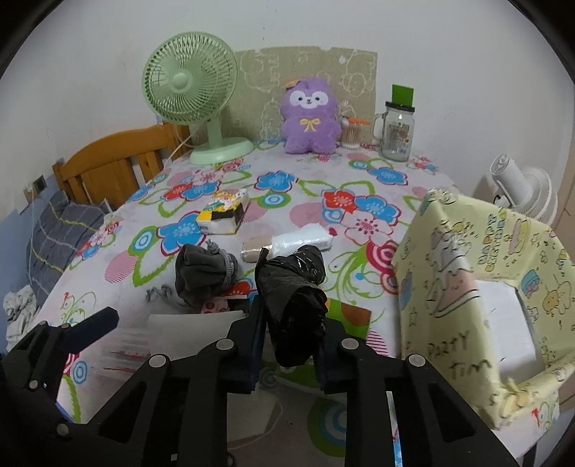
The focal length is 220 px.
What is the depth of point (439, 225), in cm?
11.5
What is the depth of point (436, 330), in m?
0.094
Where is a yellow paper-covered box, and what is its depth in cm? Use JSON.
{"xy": [450, 224], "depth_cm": 10.7}
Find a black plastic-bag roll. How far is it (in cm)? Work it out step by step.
Position in the image: (286, 281)
Endpoints: (265, 308), (324, 303)
Apparent size = √((324 − 265)² + (308 − 303)²) = 59 px
Actual size ≈ 2.7 cm
Distance from the camera = focal length × actual size / apparent size = 220 × 2.7 / 59 = 10.1 cm
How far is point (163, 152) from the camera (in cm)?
63.2
